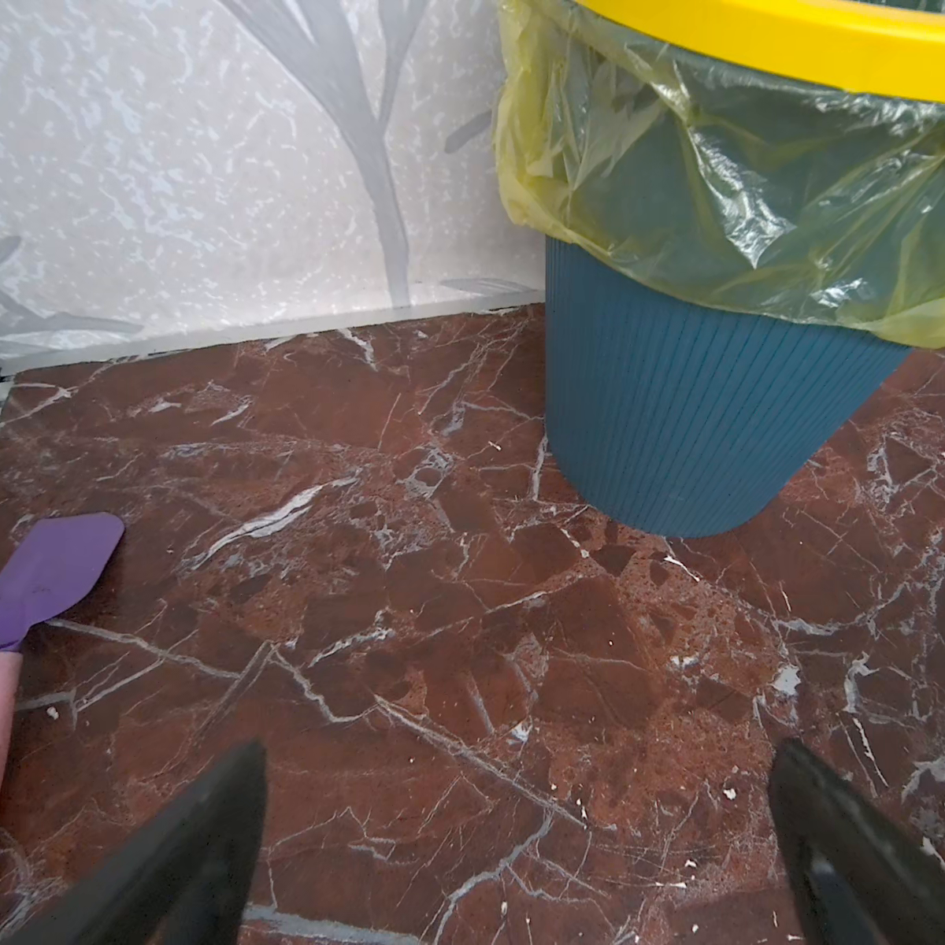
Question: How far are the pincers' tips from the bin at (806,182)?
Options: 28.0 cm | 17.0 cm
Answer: 17.0 cm

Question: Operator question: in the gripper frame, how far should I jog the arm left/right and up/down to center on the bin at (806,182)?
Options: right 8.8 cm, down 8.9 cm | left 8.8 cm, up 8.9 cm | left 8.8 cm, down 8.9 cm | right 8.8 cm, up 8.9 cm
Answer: right 8.8 cm, up 8.9 cm

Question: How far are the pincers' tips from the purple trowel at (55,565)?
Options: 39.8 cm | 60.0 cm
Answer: 39.8 cm

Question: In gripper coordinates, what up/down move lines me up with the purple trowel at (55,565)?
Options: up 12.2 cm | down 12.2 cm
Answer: down 12.2 cm

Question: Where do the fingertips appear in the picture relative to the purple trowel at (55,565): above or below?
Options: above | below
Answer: below

